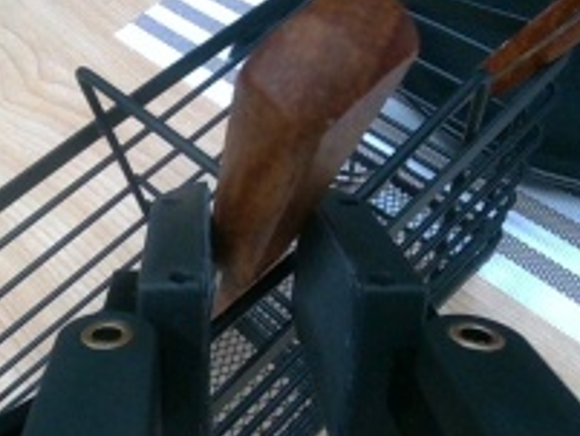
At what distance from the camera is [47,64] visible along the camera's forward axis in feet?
1.21

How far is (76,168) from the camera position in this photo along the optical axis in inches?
12.63

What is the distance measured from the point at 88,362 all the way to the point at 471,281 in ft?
0.76

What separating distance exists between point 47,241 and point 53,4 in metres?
0.19

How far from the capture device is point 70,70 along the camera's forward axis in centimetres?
36.4

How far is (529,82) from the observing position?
0.17 m

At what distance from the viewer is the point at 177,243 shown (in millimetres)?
85

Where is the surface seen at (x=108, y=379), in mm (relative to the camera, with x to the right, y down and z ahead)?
(-19, 17, 63)

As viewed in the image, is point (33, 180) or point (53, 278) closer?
point (33, 180)

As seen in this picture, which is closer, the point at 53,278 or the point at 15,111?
the point at 53,278

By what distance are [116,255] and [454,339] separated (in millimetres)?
236

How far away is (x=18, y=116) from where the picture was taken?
34.5cm

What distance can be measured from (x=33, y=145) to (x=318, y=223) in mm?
283

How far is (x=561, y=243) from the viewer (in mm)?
284

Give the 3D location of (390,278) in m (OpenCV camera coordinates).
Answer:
(0.012, 0.007, 0.079)

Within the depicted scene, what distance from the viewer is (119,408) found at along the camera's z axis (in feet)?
0.19

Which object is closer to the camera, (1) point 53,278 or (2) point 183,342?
(2) point 183,342
